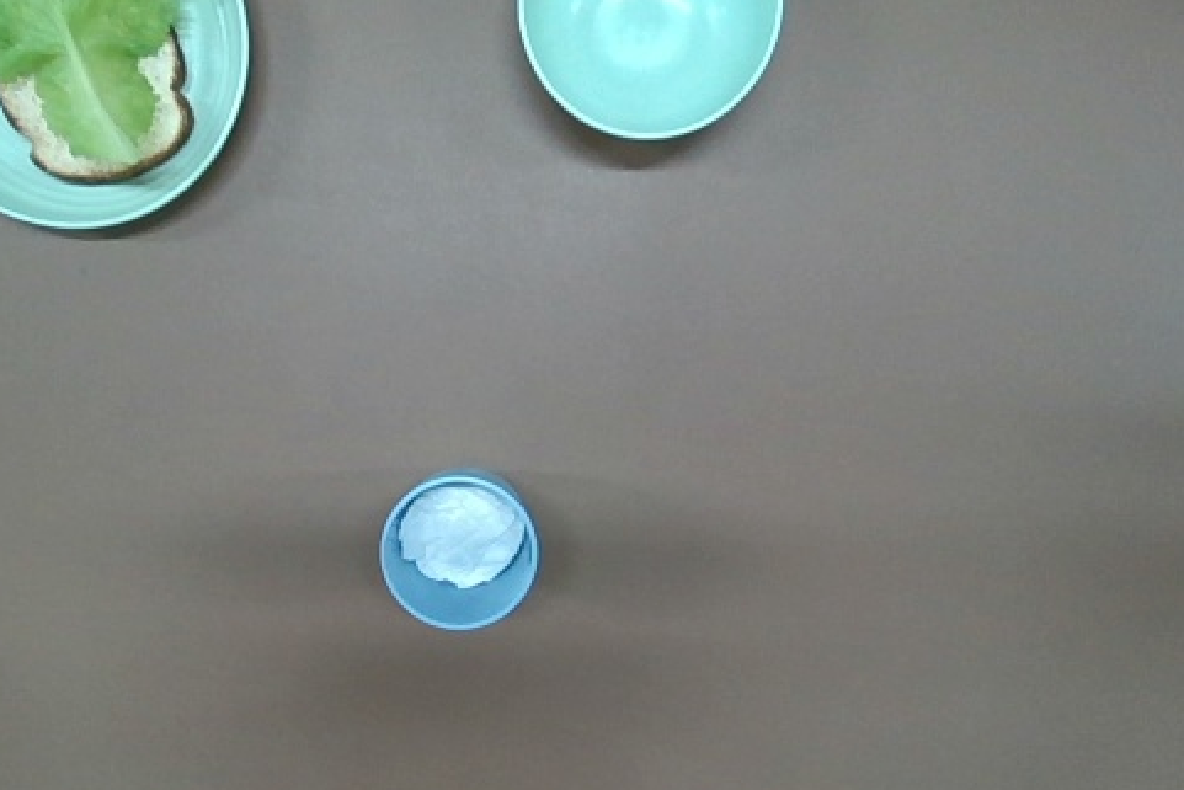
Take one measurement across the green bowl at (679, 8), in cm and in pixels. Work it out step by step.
True size: about 13.5 cm
Endpoints: (518, 8), (781, 8)
Size in pixels = 781 - 518 = 263 px
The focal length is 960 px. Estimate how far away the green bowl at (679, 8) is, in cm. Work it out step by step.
Depth = focal length * true size / size in pixels = 960 * 13.5 / 263 = 49.3 cm
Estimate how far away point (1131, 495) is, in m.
0.579
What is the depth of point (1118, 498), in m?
0.579
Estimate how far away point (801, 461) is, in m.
0.573
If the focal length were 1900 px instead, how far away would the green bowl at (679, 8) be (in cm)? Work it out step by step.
Depth = focal length * true size / size in pixels = 1900 * 13.5 / 263 = 97.5 cm
